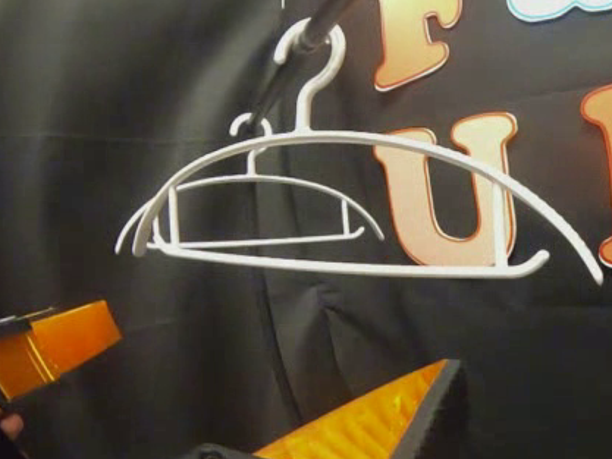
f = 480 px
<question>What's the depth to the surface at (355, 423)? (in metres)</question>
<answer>approximately 0.127 m</answer>
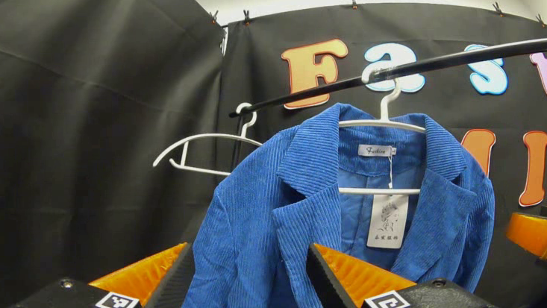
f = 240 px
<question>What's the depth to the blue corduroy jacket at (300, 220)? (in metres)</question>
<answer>approximately 0.241 m</answer>
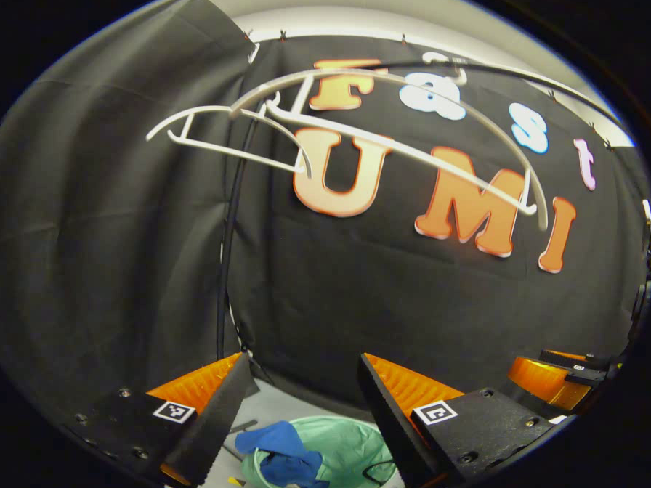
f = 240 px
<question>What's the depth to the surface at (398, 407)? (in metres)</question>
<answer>approximately 0.077 m</answer>
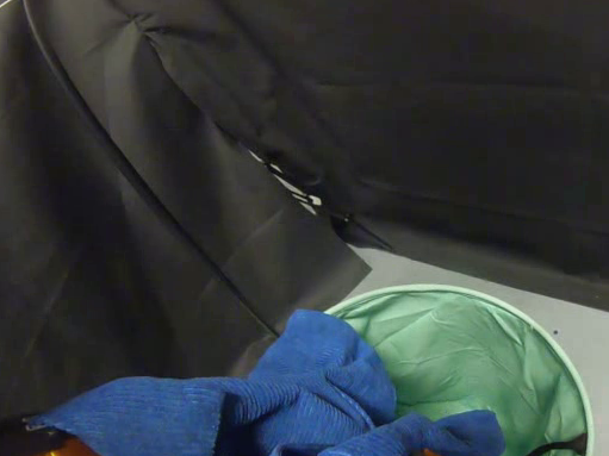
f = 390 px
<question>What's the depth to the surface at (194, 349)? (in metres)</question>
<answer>approximately 1.046 m</answer>
